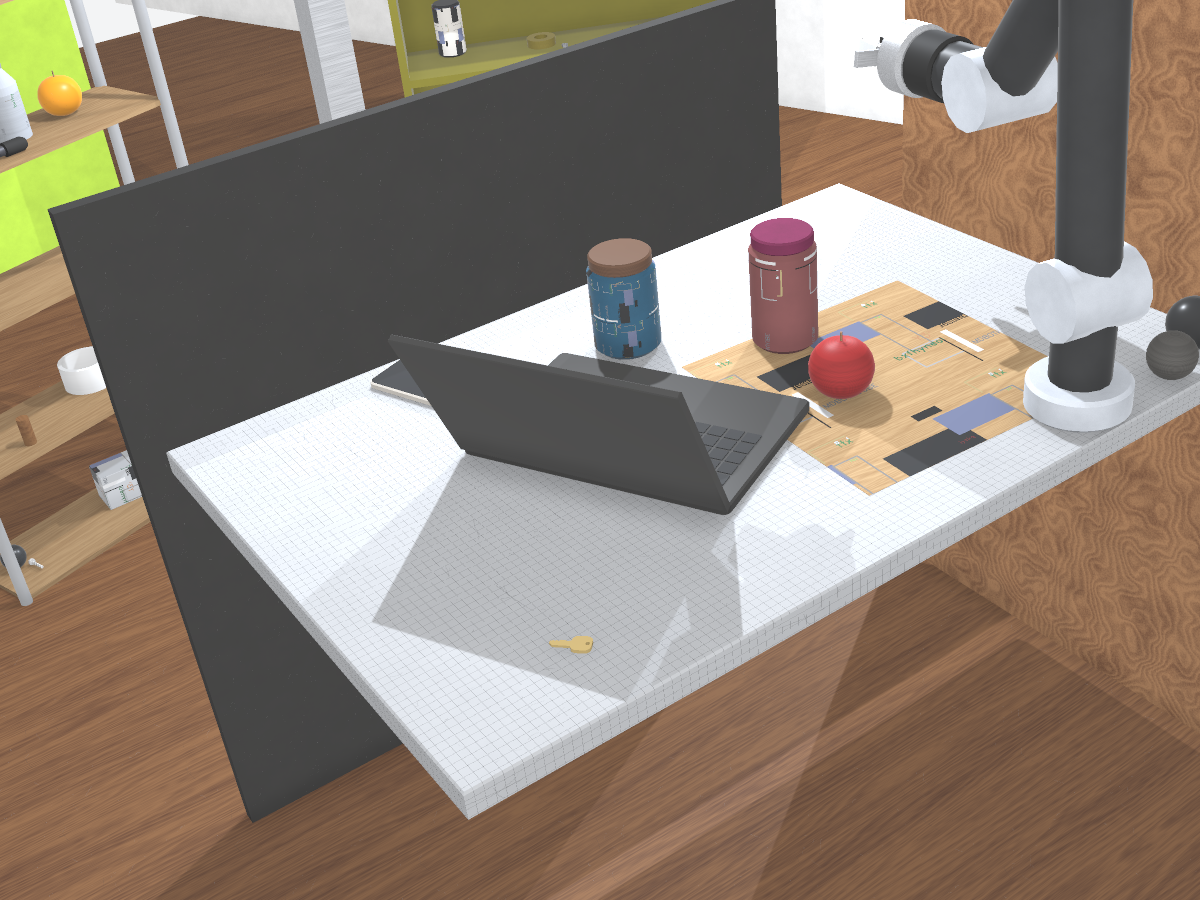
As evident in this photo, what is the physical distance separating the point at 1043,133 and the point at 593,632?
973 millimetres

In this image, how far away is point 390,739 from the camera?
211.4cm

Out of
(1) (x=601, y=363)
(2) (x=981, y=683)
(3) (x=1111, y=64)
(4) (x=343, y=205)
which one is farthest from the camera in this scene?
(2) (x=981, y=683)

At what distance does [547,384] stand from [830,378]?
1.125ft

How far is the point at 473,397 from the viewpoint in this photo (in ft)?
4.516

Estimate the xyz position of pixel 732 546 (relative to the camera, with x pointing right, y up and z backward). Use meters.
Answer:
(0.121, -0.088, -1.327)

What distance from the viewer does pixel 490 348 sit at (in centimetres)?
168.6

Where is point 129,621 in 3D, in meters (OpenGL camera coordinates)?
(-0.789, -0.288, -2.439)

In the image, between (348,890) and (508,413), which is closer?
(508,413)

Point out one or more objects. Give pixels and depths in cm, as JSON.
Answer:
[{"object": "jar", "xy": [623, 298], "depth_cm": 158.4}]

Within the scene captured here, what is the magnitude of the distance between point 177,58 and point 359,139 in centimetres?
375.5

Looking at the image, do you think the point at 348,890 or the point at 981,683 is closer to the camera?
the point at 348,890

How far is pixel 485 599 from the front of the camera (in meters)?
1.297

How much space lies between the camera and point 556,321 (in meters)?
1.725

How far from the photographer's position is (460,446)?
1.491 meters

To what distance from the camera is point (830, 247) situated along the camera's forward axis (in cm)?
181.9

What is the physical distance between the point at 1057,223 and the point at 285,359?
0.906 meters

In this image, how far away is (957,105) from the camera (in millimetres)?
1481
